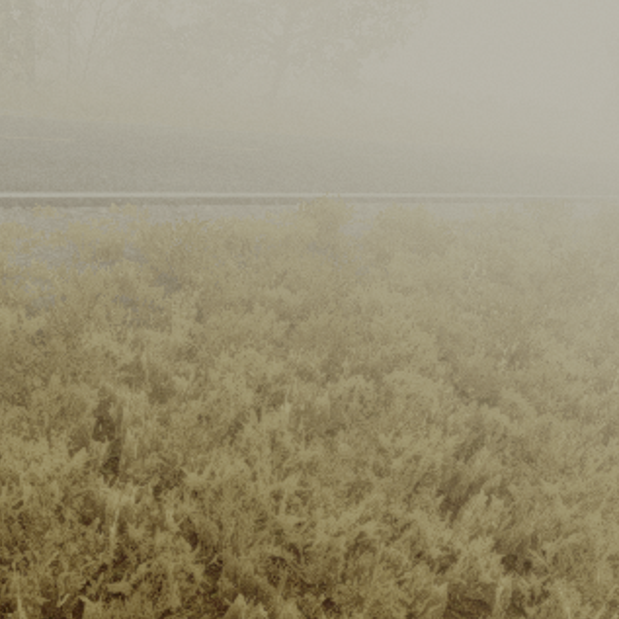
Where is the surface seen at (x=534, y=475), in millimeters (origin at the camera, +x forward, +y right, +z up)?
(4910, 1646, -1278)

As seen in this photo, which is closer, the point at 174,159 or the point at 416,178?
the point at 174,159

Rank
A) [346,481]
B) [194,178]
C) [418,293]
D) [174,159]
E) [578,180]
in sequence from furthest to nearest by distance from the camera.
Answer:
[578,180] → [174,159] → [194,178] → [418,293] → [346,481]

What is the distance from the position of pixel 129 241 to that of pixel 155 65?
68.7 feet

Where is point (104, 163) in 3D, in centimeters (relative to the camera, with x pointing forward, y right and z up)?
(1167, -382, 264)

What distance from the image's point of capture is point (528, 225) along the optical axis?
13213 mm

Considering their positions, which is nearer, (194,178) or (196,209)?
(196,209)

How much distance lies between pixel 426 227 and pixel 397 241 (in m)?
0.47

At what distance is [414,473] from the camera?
452 cm

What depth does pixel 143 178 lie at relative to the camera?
11278 millimetres

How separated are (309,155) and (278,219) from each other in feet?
20.8

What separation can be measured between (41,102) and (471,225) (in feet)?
42.6

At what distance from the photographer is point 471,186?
57.9 feet

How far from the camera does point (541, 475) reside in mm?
4912

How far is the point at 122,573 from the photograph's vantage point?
10.9 ft

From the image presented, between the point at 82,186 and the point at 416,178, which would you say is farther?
the point at 416,178

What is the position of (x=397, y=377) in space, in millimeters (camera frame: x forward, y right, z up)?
(5867, 756, -653)

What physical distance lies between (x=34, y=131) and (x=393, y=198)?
771 centimetres

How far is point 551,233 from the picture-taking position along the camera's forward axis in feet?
42.3

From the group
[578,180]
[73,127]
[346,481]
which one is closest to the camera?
[346,481]

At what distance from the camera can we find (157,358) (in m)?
5.24

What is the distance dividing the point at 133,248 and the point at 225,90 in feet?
77.6
